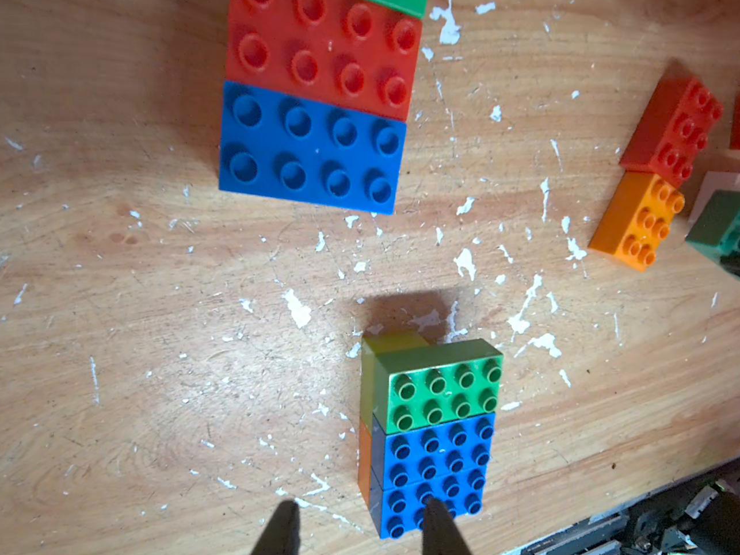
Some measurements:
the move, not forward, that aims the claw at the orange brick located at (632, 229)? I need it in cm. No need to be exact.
16 centimeters right, 2 centimeters up.
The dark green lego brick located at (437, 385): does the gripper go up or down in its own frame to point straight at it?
Down.
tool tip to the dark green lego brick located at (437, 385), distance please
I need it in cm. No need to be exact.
10 centimeters.
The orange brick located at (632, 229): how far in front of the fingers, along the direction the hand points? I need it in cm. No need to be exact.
16 centimeters.
